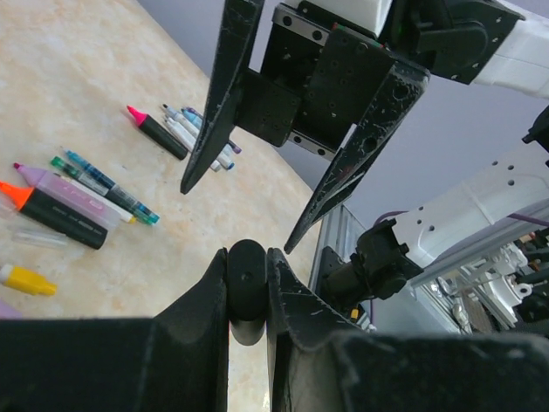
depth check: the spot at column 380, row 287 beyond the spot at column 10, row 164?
Yes.

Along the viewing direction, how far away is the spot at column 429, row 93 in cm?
74.6 centimeters.

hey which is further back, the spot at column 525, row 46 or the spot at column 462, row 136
The spot at column 462, row 136.

